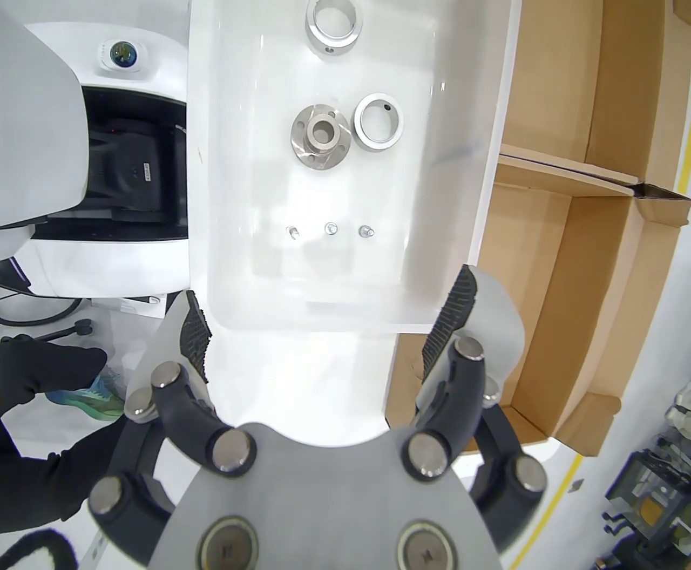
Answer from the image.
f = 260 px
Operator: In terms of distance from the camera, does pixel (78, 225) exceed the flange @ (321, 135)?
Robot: yep
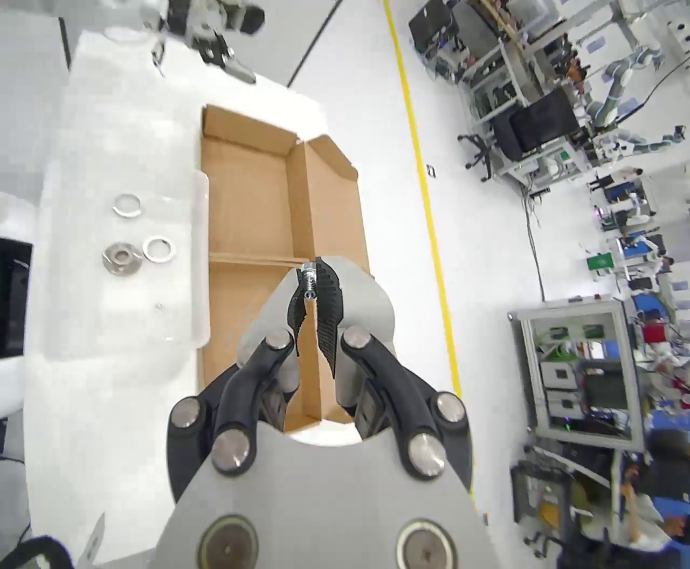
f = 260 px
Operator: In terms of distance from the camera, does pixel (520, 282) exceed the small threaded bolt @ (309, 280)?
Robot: yep
